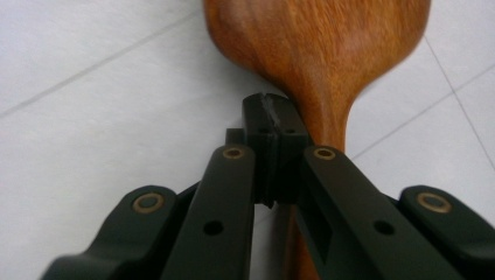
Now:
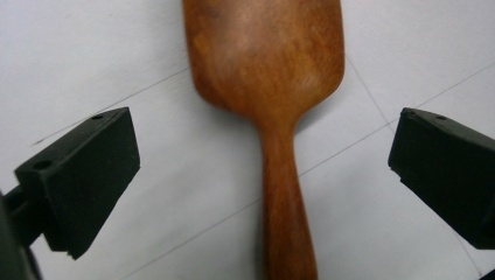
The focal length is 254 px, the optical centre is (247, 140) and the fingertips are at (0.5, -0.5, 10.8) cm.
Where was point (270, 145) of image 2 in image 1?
[317, 129]
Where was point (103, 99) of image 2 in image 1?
[70, 64]
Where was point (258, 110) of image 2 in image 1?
[308, 75]
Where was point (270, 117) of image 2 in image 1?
[324, 87]
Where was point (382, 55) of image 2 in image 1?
out of view
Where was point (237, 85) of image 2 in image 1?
[281, 32]
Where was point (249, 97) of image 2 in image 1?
[297, 52]
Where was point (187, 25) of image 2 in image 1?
out of view
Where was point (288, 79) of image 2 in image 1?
[359, 31]
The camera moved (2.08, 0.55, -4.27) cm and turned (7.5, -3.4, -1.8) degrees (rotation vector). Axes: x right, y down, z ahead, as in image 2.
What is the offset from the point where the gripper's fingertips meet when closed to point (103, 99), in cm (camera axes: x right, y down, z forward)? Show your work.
Match in image 1: (70, 64)
Lens distortion: small
Without the rotation = (70, 64) rotated by (-7.5, 3.4, 1.8) degrees = (98, 96)
Parallax in x = 98 − 103 = -5 px, too small to triangulate
Estimated depth ≈ 15.6 cm
Right of the camera = (x − centre x) × depth / focal length = (103 − 247) × 15.6 / 254 = -8.8 cm
Down from the camera = (y − centre y) × depth / focal length = (99 − 140) × 15.6 / 254 = -2.5 cm
From the fingertips = (right, down, depth) − fingertips = (-8.8, -2.5, 15.6) − (0.5, -0.5, 10.8) = (-9.3, -2.0, 4.8) cm
Would the fingertips close on that exact spot? no
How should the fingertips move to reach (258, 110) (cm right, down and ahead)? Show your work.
Match in image 1: (308, 75)
Lens distortion: small
Without the rotation = (308, 75) rotated by (-7.5, 3.4, 1.8) degrees = (324, 111)
Parallax in x = 324 − 258 = 66 px
Pixels from centre = 324 − 247 = 77 px
Depth = (focal length × move right − pixels from centre × move ahead) / parallax = (254 × 2.08 − 77 × (-4.27)) / 66 = (528.32 − (-328.79)) / 66 = 857.11 / 66 = 13.0 cm
Right of the camera = (x − centre x) × depth / focal length = (258 − 247) × 13.0 / 254 = 0.6 cm
Down from the camera = (y − centre y) × depth / focal length = (110 − 140) × 13.0 / 254 = -1.5 cm
From the fingertips = (right, down, depth) − fingertips = (0.6, -1.5, 13.0) − (0.5, -0.5, 10.8) = (0.1, -1.0, 2.2) cm
Would the fingertips close on that exact spot? no
